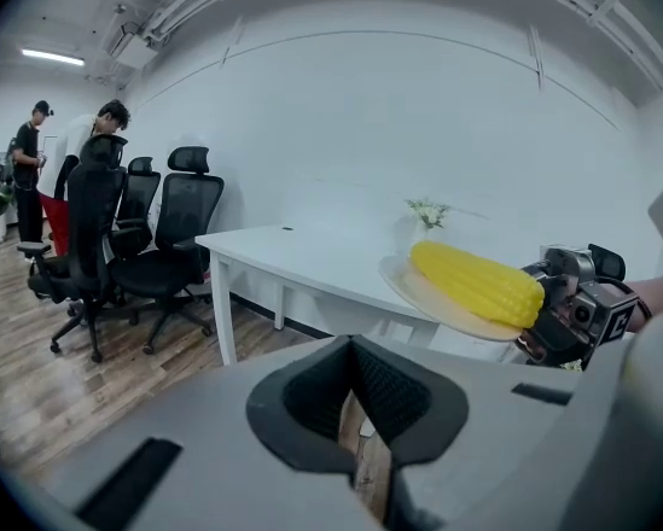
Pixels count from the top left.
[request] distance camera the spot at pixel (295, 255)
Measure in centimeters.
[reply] About 67cm from the camera.
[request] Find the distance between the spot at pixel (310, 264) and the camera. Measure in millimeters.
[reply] About 602mm from the camera.
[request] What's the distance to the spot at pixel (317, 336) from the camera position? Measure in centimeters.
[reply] That's 137cm.
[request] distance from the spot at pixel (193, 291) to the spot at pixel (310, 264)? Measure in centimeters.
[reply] Best guess: 131cm.
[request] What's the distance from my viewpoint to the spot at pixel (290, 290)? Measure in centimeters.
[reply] The camera is 132cm from the spot at pixel (290, 290).
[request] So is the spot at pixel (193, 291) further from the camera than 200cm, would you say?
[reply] No
